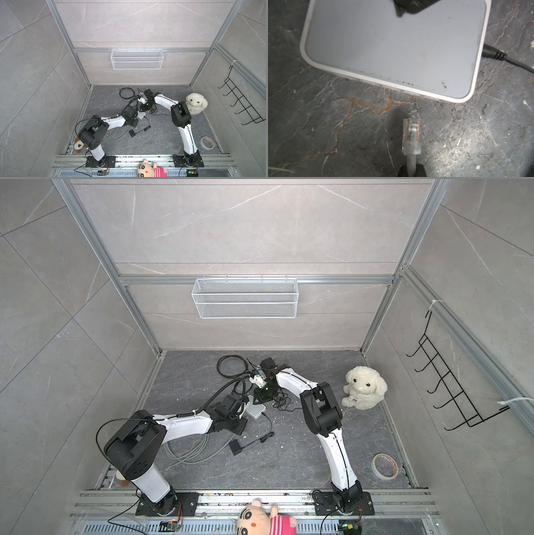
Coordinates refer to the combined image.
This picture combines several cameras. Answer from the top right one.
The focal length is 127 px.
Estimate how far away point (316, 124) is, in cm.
9.1
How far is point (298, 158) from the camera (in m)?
0.09
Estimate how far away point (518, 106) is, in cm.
10.9
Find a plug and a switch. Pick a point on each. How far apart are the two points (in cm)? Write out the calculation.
Plug: at (412, 135), depth ≈ 8.4 cm
Switch: at (394, 48), depth ≈ 7.7 cm
Offset across the image ≈ 5.3 cm
Depth offset = 8.4 - 7.7 = 0.7 cm
Total distance = √(offset across the image² + depth offset²) = √(5.3² + 0.7²) = 5.3 cm
